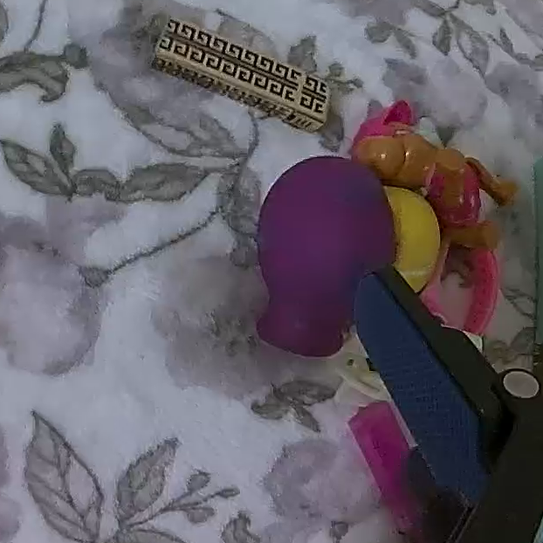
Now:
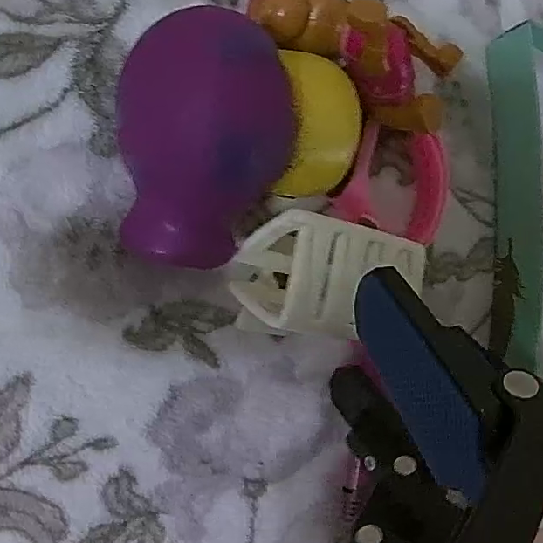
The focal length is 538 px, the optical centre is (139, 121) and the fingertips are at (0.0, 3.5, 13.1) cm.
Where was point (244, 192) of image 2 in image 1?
[352, 297]
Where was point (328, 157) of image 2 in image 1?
[415, 272]
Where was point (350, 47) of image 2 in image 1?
[434, 183]
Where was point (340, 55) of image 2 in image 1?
[424, 187]
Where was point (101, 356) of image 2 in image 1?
[232, 424]
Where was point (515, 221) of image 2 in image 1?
out of view
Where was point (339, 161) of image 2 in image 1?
[424, 275]
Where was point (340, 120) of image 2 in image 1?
[427, 243]
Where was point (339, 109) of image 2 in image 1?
[426, 235]
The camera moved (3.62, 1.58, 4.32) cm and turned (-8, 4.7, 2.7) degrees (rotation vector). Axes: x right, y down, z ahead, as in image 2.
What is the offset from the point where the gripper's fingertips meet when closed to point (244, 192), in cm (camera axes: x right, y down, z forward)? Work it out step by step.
In image 1: (352, 297)
Lens distortion: too large to triangulate
Depth by eye ≈ 13.4 cm
Right of the camera = (x - centre x) * depth / focal length = (244 - 139) * 13.4 / 538 = 2.6 cm
Down from the camera = (y - centre y) * depth / focal length = (192 - 121) * 13.4 / 538 = 1.8 cm
From the fingertips = (right, down, depth) - fingertips = (2.6, 1.8, 13.4) - (0.0, 3.5, 13.1) = (2.6, -1.7, 0.3) cm
Would closing now pinch that exact spot? maybe
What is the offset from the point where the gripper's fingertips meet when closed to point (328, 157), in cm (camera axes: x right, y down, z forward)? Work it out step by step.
In image 1: (415, 272)
Lens distortion: too large to triangulate
Depth by eye ≈ 14.5 cm
Right of the camera ≈ 5.3 cm
Down from the camera ≈ 1.0 cm
From the fingertips = (right, down, depth) - fingertips = (5.3, 1.0, 14.5) - (0.0, 3.5, 13.1) = (5.3, -2.5, 1.4) cm
Would closing now pinch that exact spot? no
